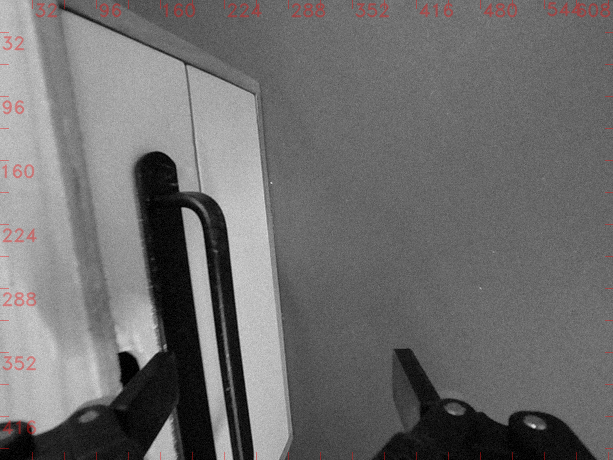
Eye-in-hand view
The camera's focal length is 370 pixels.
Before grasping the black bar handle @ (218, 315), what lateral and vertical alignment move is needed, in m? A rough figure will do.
left by 0.04, up by 0.02
